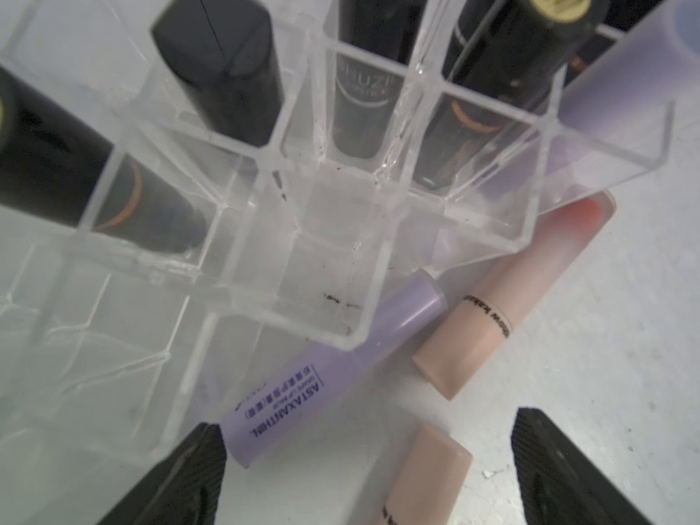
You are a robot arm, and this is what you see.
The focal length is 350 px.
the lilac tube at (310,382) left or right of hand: left
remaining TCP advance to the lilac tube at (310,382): 1.7 cm
